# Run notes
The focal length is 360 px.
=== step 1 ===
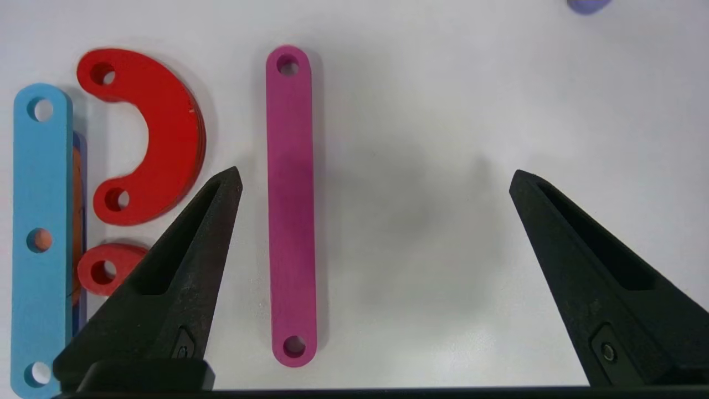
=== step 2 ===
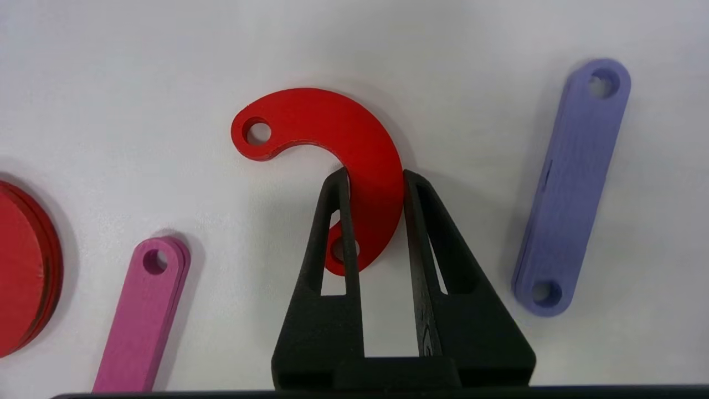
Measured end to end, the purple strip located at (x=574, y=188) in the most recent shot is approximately 9 centimetres.
